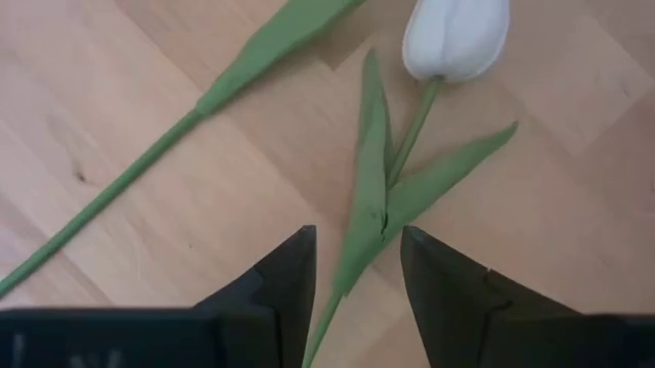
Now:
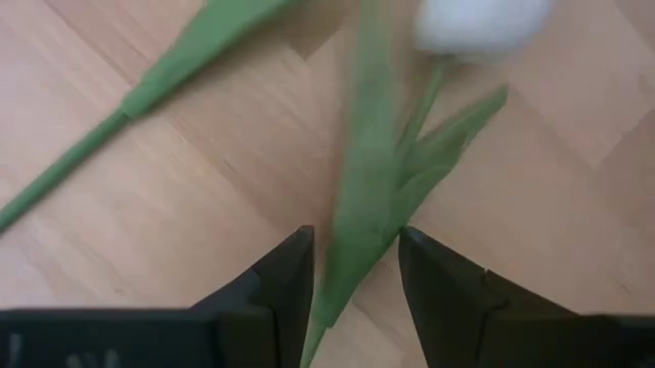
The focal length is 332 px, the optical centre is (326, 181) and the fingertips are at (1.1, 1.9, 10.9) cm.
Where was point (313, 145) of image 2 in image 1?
[341, 140]
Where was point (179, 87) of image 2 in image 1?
[239, 93]
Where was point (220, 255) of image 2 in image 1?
[270, 228]
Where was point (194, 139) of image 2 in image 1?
[251, 134]
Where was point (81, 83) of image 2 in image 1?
[167, 90]
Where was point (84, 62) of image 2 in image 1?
[170, 75]
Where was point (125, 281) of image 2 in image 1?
[198, 241]
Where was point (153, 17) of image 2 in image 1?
[220, 41]
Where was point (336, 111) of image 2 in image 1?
[357, 113]
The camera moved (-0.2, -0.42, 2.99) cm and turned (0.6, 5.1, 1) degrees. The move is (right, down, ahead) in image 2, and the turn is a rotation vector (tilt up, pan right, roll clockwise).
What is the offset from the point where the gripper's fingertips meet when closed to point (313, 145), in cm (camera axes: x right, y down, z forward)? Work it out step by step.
Match in image 1: (341, 140)
Lens distortion: small
Corrected for the turn = (341, 140) rotated by (-0.6, -5.1, -1) degrees = (311, 144)
Shift in x = 311 - 313 = -2 px, too small to triangulate
Depth by eye ≈ 10.9 cm
Right of the camera = (x - centre x) × depth / focal length = (313 - 326) × 10.9 / 332 = -0.4 cm
Down from the camera = (y - centre y) × depth / focal length = (145 - 181) × 10.9 / 332 = -1.2 cm
Offset = (right, down, depth) - fingertips = (-0.4, -1.2, 10.9) - (1.1, 1.9, 10.9) = (-1.5, -3.1, 0.0) cm
Between the fingers? no
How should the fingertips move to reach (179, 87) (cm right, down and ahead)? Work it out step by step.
Match in image 1: (239, 93)
Lens distortion: small, but the point shifts too little to triangulate reliably
Depth by eye ≈ 10.5 cm
Right of the camera = (x - centre x) × depth / focal length = (179 - 326) × 10.5 / 332 = -4.6 cm
Down from the camera = (y - centre y) × depth / focal length = (87 - 181) × 10.5 / 332 = -3.0 cm
Offset = (right, down, depth) - fingertips = (-4.6, -3.0, 10.5) - (1.1, 1.9, 10.9) = (-5.7, -4.9, -0.4) cm
Between the fingers? no
